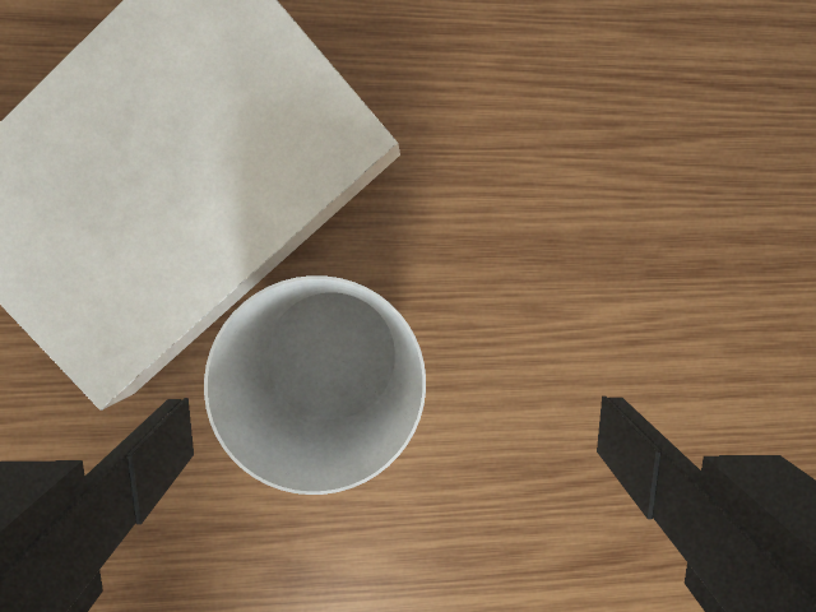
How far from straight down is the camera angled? 6 degrees
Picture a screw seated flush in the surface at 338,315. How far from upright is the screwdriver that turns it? 0 degrees
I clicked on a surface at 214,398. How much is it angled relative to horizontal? 88 degrees
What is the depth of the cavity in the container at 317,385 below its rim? 9.8 centimeters
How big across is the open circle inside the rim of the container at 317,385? 7.3 centimeters
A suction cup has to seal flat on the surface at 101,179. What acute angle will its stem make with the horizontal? 81 degrees
